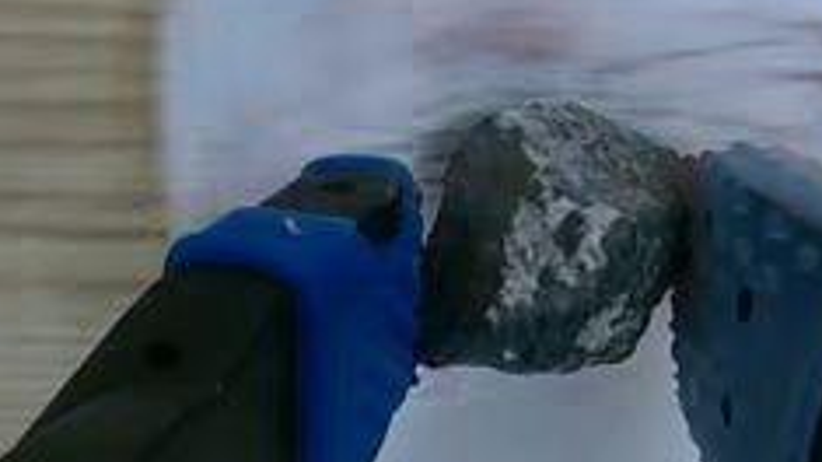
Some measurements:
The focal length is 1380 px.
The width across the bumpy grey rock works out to 2.3 centimetres.
